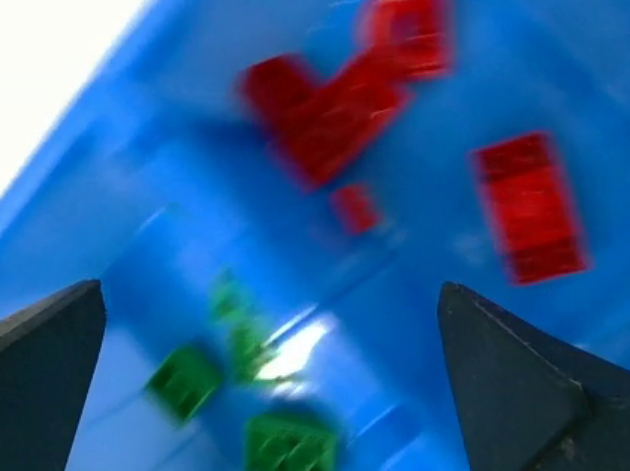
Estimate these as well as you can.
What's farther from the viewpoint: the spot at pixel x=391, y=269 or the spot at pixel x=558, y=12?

The spot at pixel x=391, y=269.

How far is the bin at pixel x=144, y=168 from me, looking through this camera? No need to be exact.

9 inches.

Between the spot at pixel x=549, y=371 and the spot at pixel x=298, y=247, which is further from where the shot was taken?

The spot at pixel x=298, y=247.

